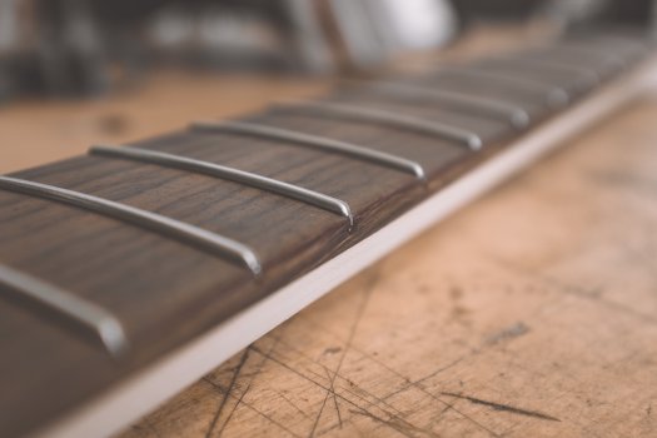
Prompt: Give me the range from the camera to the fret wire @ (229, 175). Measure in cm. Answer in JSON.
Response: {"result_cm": 18.2}

